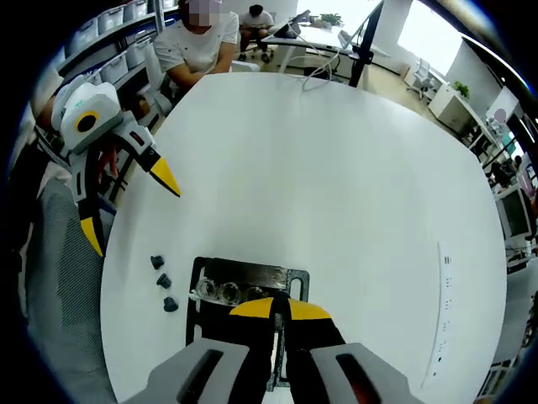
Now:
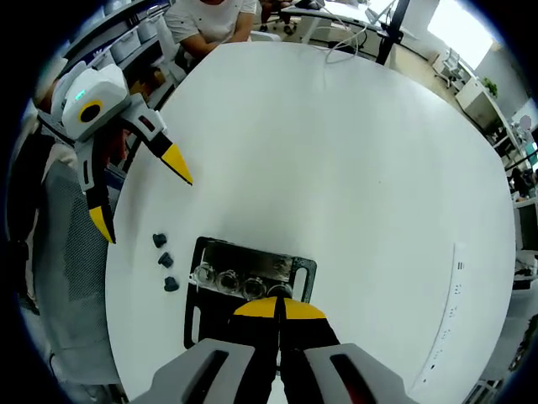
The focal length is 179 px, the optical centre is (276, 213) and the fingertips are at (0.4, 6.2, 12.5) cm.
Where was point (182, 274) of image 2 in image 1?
[181, 294]
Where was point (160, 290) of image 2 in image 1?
[160, 310]
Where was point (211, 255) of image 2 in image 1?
[210, 271]
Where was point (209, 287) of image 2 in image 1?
[211, 300]
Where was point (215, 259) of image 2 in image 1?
[214, 274]
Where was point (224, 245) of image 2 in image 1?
[220, 261]
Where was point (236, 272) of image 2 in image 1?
[236, 283]
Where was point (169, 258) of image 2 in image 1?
[167, 279]
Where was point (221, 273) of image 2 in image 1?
[222, 286]
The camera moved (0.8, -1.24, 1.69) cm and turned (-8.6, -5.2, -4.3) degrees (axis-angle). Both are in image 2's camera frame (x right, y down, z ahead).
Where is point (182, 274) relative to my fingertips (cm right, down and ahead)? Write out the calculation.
Match in image 1: (181, 294)
Lens distortion: too large to triangulate
Estimated depth ~ 18.4 cm
Right of the camera ~ -11.3 cm
Down from the camera ~ 7.4 cm
Offset = (right, down, depth) - fingertips = (-11.3, 7.4, 18.4) - (0.4, 6.2, 12.5) = (-11.7, 1.2, 5.9) cm
Would the fingertips close on that exact spot? no
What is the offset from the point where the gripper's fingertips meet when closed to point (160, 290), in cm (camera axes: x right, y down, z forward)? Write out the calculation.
Match in image 1: (160, 310)
Lens distortion: too large to triangulate
Estimated depth ~ 17.9 cm
Right of the camera ~ -15.0 cm
Down from the camera ~ 10.0 cm
Offset = (right, down, depth) - fingertips = (-15.0, 10.0, 17.9) - (0.4, 6.2, 12.5) = (-15.4, 3.8, 5.4) cm
Would the fingertips close on that exact spot? no
